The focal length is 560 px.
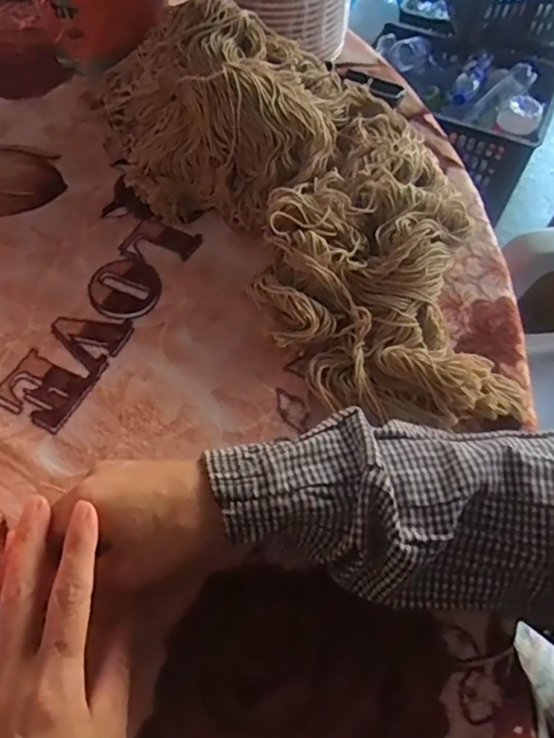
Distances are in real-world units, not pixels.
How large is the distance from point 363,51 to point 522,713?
638mm

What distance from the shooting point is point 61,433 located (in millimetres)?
386

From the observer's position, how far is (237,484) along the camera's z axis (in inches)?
11.82

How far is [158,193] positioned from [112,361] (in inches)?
6.31

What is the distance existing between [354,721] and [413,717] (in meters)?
0.03

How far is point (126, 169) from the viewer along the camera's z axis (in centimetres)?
50.2

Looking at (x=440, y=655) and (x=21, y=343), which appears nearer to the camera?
(x=440, y=655)

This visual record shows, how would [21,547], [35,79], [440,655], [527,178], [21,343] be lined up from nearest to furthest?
1. [21,547]
2. [440,655]
3. [21,343]
4. [35,79]
5. [527,178]

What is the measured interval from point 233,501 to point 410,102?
0.46 meters

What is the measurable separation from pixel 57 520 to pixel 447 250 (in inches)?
13.06

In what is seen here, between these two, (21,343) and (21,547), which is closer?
(21,547)

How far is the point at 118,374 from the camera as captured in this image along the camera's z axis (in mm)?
409

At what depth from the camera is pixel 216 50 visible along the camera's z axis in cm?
42.4

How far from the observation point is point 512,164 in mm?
1285

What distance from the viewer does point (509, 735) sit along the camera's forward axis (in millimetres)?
423

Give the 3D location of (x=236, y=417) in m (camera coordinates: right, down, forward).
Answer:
(-0.029, 0.034, 0.396)

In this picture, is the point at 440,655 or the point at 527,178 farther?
the point at 527,178

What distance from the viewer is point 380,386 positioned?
1.313 feet

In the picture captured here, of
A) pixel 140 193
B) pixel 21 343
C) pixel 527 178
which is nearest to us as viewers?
pixel 21 343

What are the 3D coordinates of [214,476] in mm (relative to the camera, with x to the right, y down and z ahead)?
(-34, 57, 303)

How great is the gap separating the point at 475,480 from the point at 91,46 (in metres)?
0.55

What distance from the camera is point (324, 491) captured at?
1.002 ft

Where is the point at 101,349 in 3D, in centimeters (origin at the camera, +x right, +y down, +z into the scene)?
(-13.4, -1.5, 41.8)
